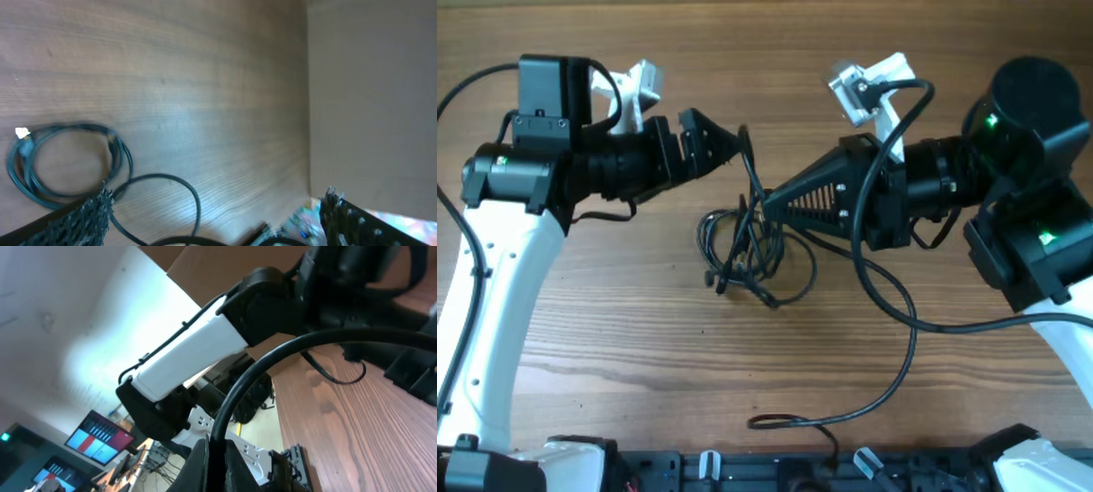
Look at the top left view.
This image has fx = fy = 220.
<question>Forward distance along the approach axis, fingertips to the white connector @ x=22, y=133? Round it. Tell me briefly.</question>
<answer>It's 14cm.</answer>
<question>What is the remaining forward travel for the fingers to reach the coil @ x=61, y=161? Round it. Tell me briefly.</question>
<answer>Estimated 15cm.</answer>
<question>The coil @ x=61, y=161, left of the hand or right of it? Tell me briefly.</question>
<answer>Easy: left.</answer>
<question>Does the white connector @ x=22, y=133 lie on the left-hand or right-hand side of the gripper? Tell me briefly.</question>
<answer>Hmm, left.</answer>
